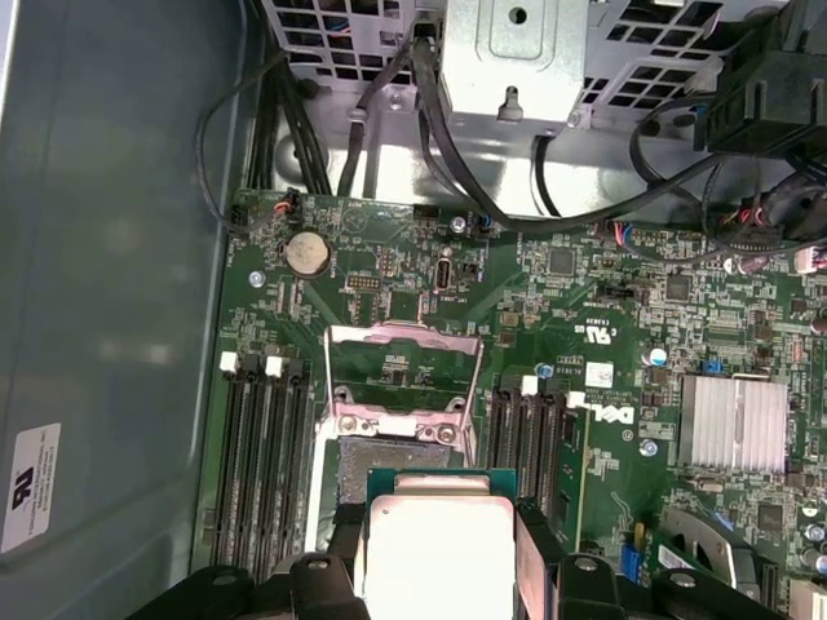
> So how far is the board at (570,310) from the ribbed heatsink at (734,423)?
0.090m
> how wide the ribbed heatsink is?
0.047m
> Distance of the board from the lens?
0.249m
